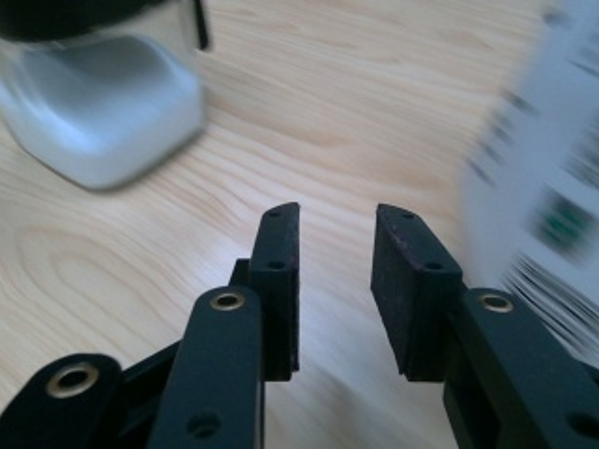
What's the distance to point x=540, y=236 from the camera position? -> It's about 4 inches away.
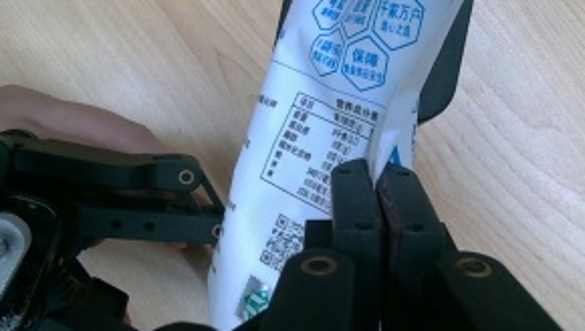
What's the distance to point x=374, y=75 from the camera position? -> It's about 4 inches away.
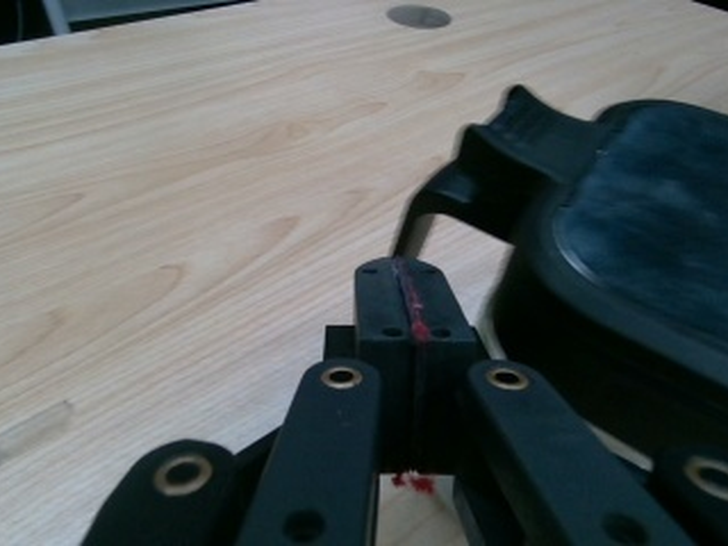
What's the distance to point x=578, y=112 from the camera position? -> It's about 11 inches away.
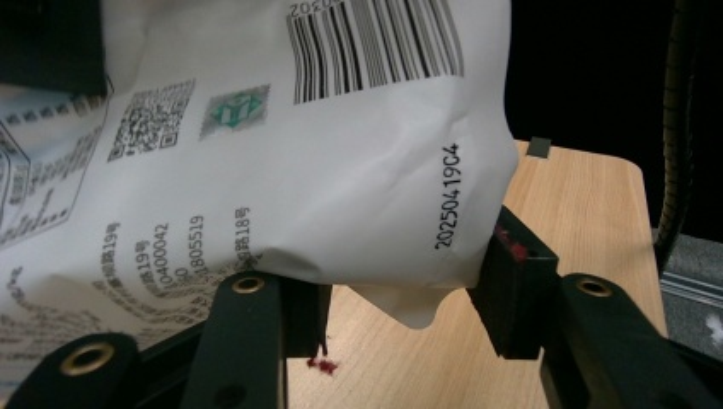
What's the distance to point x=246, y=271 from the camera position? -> It's about 3 inches away.
